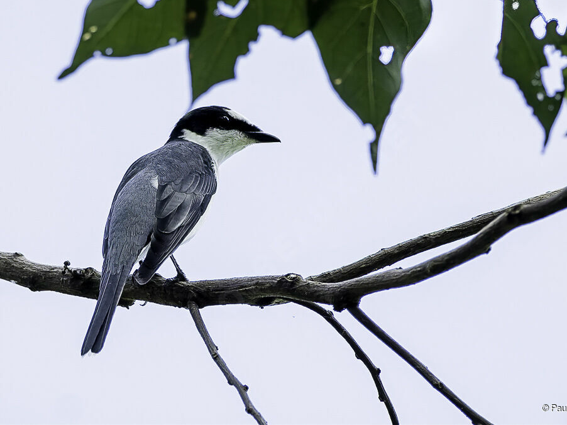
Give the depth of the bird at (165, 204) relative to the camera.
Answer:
~53.7 centimetres
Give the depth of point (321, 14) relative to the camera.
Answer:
~28.3 centimetres
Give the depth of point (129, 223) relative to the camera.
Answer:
~52.5 centimetres
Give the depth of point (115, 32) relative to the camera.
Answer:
~26.7 centimetres
